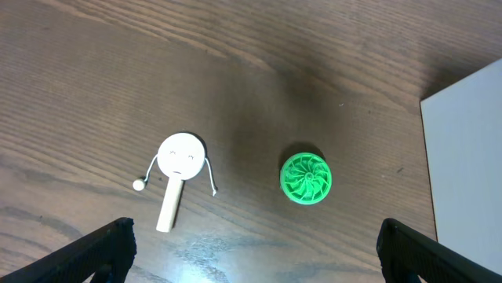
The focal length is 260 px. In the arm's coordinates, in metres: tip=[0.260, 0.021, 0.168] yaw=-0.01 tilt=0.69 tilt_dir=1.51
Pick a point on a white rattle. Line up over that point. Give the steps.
White rattle: at (180, 157)
Where the gripper would land: (244, 213)
Gap right in the image ~ -0.069 m
Gap up in the image ~ 0.057 m
Image right, in the arm's axes = (cos(yaw), sin(yaw)) = (cos(-0.01), sin(-0.01)) = (1.000, -0.010)
Image up, in the arm's axes = (-sin(yaw), cos(yaw)) = (0.010, 1.000)
Move = gap right * image right + gap up * image up = -0.069 * (1.000, -0.010) + 0.057 * (0.010, 1.000) = (-0.068, 0.058) m
New position = tip + move = (0.260, 0.021) + (-0.068, 0.058) = (0.192, 0.079) m
Distance to move = sqrt((-0.068)**2 + 0.058**2) = 0.089 m
Lined up before moving (within 0.02 m)? 0.089 >= 0.02, so no
